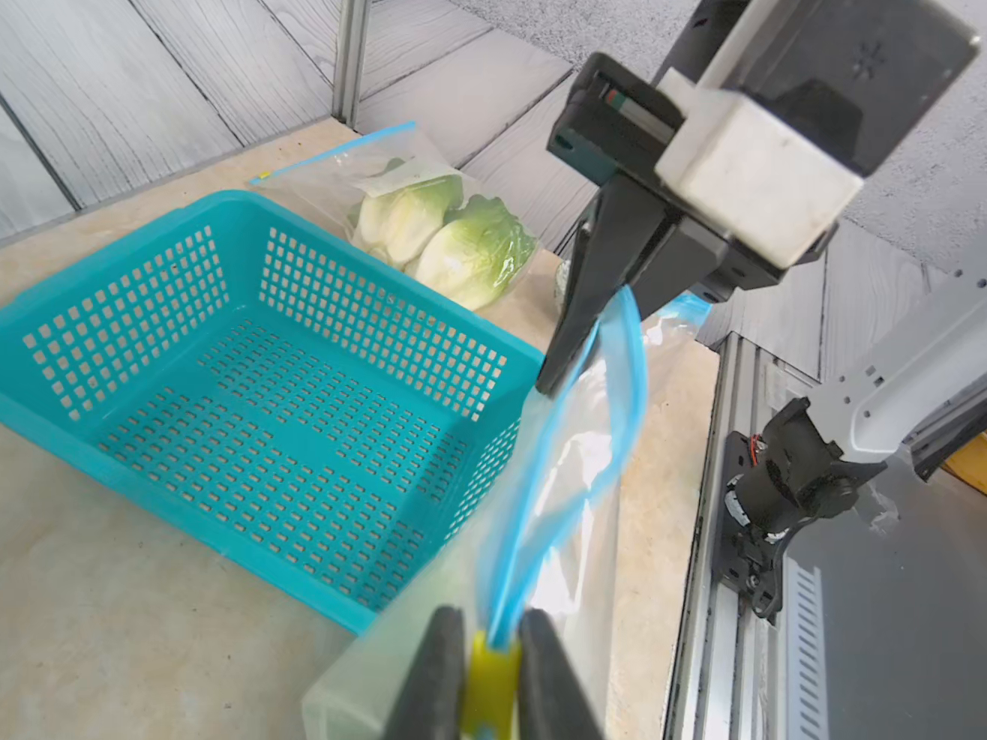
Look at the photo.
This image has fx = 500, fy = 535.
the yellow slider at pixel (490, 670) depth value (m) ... 0.083
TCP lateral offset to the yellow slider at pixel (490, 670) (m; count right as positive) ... 0.002
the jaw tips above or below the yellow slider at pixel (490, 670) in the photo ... above
